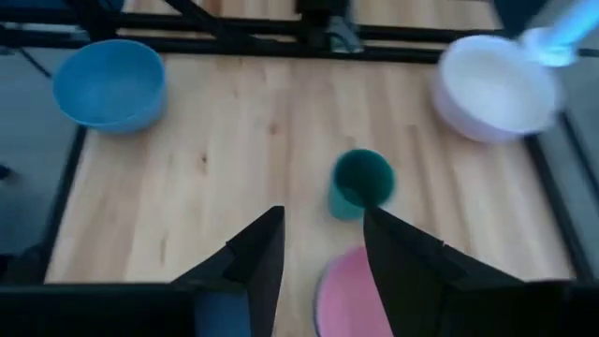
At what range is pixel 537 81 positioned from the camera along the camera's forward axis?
446mm

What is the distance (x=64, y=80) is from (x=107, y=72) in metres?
0.055

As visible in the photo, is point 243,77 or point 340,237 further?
point 243,77

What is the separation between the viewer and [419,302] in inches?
2.69

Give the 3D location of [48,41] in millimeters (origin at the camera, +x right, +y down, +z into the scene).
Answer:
(-410, -210, 491)

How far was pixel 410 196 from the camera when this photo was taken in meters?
0.440

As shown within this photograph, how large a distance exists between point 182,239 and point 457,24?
609 mm

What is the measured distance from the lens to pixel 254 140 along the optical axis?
456 mm

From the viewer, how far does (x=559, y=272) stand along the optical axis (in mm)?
413

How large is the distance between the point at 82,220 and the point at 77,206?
22mm

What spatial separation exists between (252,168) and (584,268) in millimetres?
480

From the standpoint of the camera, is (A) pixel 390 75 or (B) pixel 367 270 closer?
(B) pixel 367 270

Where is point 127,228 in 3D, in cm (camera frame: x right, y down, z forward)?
(-22.5, 7.7, 39.6)

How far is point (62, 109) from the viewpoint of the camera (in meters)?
0.377

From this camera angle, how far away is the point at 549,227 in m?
0.437

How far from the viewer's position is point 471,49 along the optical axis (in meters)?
0.460

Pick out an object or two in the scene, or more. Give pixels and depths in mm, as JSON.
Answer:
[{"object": "pink bowl", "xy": [348, 292], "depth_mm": 357}]

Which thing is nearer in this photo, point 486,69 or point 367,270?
point 367,270
